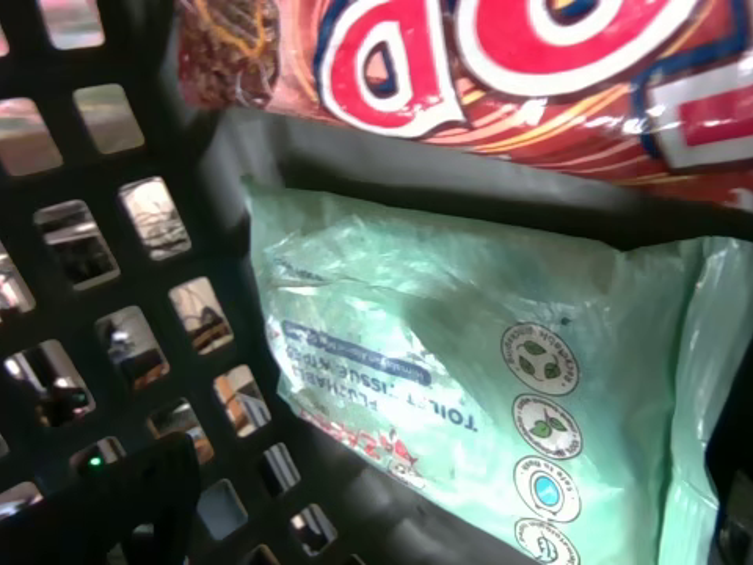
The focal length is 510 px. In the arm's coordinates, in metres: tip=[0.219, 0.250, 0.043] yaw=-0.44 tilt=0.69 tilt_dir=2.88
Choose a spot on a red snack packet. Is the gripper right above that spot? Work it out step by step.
Red snack packet: pixel (752, 104)
Where the gripper would land: (480, 417)
Offset right in the image ≈ 0.031 m
Offset up in the image ≈ 0.069 m
Image right, in the arm's axes = (cos(yaw), sin(yaw)) = (cos(-0.44), sin(-0.44)) = (0.905, -0.426)
Image up, in the arm's axes = (-sin(yaw), cos(yaw)) = (0.426, 0.905)
Move = offset right · image right + offset up · image up = 0.031 · (0.905, -0.426) + 0.069 · (0.426, 0.905) = (0.057, 0.049) m
Target = tip + move = (0.219, 0.250) + (0.057, 0.049) = (0.276, 0.299) m
Length of the move = √(0.057² + 0.049²) = 0.075 m
Lined up (within 0.02 m)? 0.075 ≥ 0.02, so no
